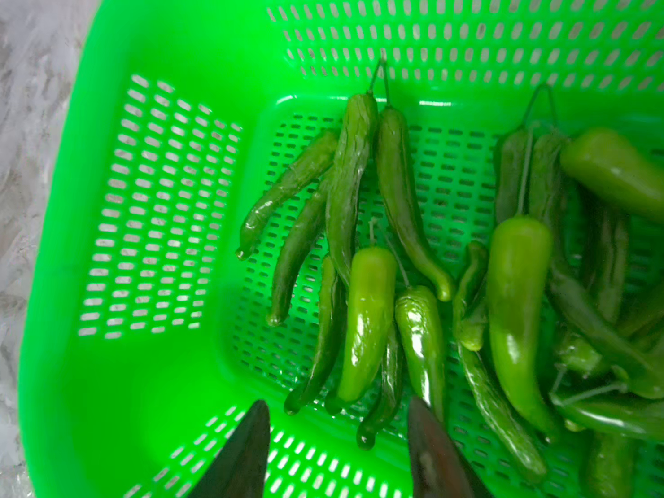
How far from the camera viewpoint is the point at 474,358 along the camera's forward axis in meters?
0.145

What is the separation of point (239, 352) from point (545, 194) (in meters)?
0.201

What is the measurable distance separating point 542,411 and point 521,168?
0.331ft

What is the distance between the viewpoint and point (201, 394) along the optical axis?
197 millimetres

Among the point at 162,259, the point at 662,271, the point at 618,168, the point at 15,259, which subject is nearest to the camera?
the point at 618,168

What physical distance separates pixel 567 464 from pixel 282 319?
0.156 metres

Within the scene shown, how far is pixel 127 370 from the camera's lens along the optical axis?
17.5cm

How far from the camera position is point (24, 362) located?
148 millimetres

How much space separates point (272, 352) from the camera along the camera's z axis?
0.665ft

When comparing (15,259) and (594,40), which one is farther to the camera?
(15,259)

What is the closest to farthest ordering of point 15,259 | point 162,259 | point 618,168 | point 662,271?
point 618,168 → point 662,271 → point 162,259 → point 15,259

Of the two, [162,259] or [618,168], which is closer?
[618,168]

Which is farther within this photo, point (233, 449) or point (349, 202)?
point (349, 202)

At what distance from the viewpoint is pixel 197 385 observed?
0.654 feet

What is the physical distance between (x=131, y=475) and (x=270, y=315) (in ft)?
0.314

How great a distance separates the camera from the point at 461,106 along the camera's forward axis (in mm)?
164

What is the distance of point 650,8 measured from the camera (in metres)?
0.105

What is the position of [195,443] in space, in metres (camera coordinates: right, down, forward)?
(-0.077, 0.102, 0.174)

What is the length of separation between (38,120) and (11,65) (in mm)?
86

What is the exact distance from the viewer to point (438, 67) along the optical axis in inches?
5.94

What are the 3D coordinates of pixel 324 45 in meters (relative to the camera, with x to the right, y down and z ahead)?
(-0.004, -0.102, 0.160)

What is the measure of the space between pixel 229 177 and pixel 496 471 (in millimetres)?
223

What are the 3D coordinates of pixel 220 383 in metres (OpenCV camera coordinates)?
(-0.075, 0.084, 0.207)
